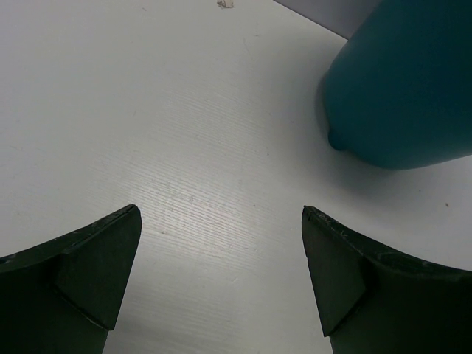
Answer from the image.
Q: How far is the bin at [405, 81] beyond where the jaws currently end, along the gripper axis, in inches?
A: approximately 6.6 inches
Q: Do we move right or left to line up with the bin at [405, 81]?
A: right
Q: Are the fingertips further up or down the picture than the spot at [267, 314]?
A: up
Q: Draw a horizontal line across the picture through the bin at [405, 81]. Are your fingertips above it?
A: no
